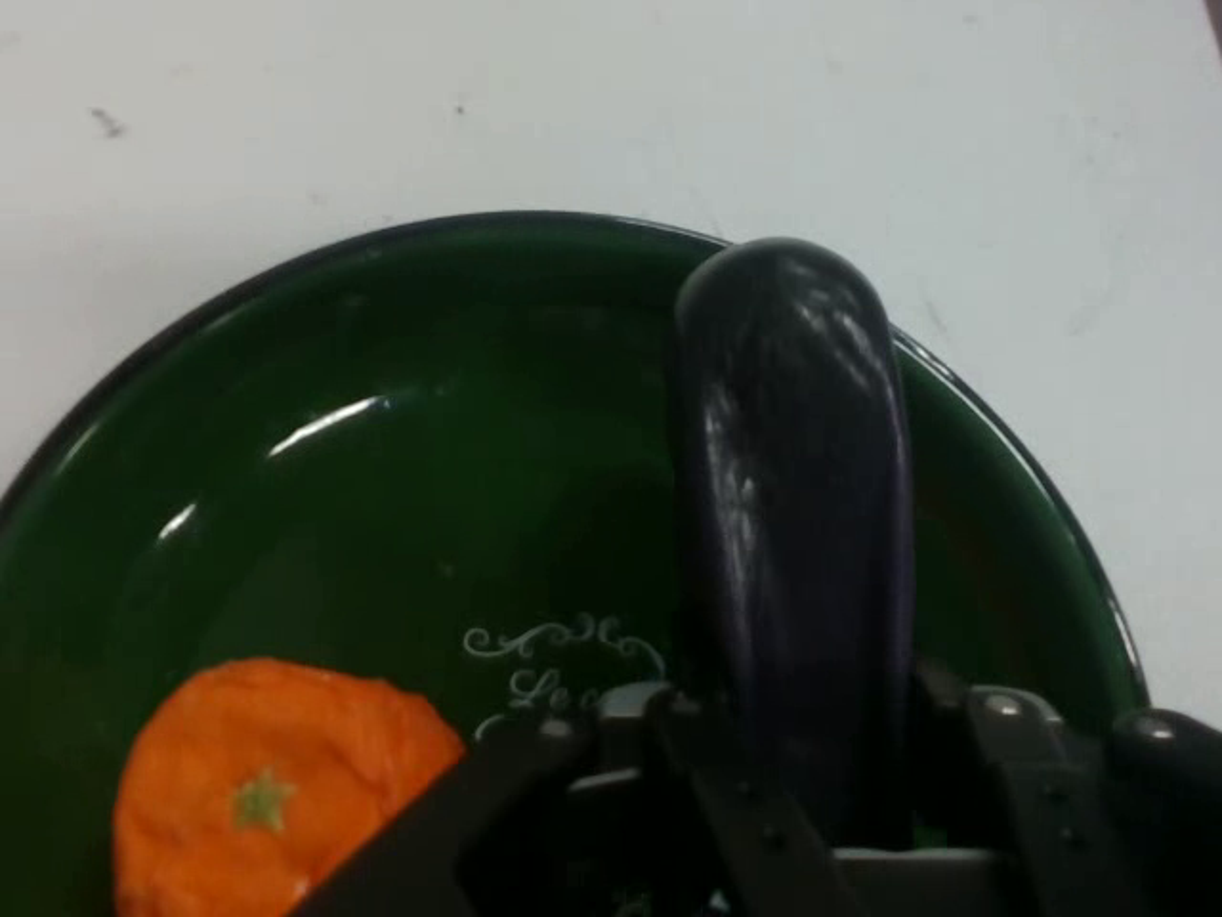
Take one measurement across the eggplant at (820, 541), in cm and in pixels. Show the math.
True size ≈ 3.2 cm
Edges: (684, 545), (913, 539)
Apparent size = √((913 - 684)² + (545 - 539)²) = 229 px
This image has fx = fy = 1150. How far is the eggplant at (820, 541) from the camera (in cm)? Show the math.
Depth = focal length · true size / apparent size = 1150 · 3.2 / 229 = 16.1 cm
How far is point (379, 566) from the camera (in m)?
0.244
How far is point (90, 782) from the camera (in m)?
0.219
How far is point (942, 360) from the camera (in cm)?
27.4
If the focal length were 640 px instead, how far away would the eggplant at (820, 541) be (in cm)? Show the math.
Depth = focal length · true size / apparent size = 640 · 3.2 / 229 = 8.9 cm
